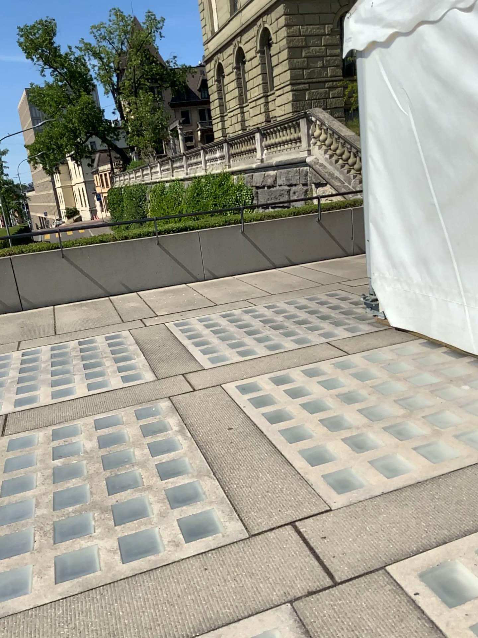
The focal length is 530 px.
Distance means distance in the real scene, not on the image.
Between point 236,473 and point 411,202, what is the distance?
272 centimetres

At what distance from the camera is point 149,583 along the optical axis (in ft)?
6.54

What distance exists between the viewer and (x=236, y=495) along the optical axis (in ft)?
8.16

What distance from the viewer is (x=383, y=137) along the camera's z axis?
4617mm

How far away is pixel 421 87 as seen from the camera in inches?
152

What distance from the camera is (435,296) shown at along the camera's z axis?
4195 mm

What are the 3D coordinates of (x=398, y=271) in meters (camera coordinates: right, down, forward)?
(1.41, -0.35, 4.63)

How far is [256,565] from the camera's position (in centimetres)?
206

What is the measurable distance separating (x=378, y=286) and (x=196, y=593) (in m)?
3.53

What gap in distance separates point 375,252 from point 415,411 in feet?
6.71

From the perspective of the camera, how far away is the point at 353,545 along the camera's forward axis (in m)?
2.11

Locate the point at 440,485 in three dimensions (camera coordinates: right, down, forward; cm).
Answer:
(94, 80, 244)

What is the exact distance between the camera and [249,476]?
105 inches

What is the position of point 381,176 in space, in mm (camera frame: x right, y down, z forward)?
(1279, -1207, 4719)

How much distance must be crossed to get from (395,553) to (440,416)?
4.20 feet

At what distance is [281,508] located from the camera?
2.39m
